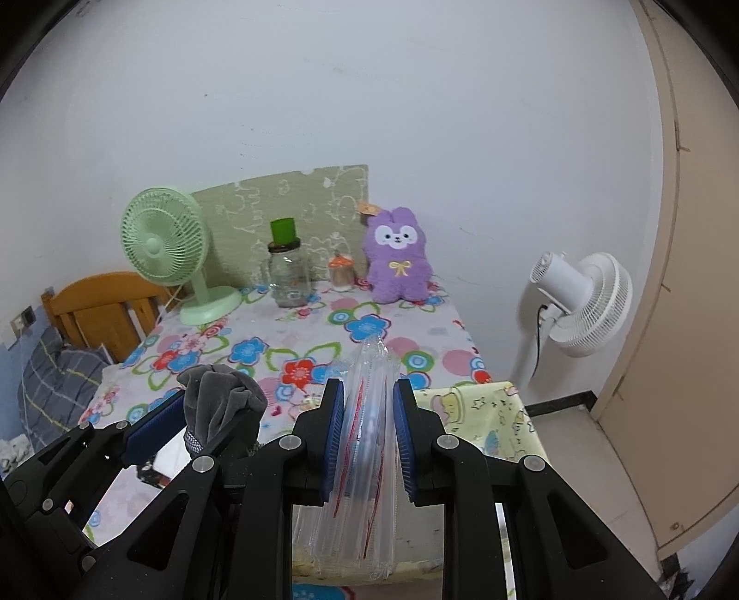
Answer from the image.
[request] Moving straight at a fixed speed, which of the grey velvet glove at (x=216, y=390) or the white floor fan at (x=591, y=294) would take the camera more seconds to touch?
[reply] the white floor fan
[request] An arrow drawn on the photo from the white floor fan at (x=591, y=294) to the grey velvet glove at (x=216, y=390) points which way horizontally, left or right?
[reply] left
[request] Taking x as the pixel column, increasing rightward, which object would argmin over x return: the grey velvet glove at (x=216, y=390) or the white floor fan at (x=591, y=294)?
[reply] the grey velvet glove
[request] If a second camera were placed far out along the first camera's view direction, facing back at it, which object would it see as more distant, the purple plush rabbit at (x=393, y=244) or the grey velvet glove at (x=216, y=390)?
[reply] the grey velvet glove
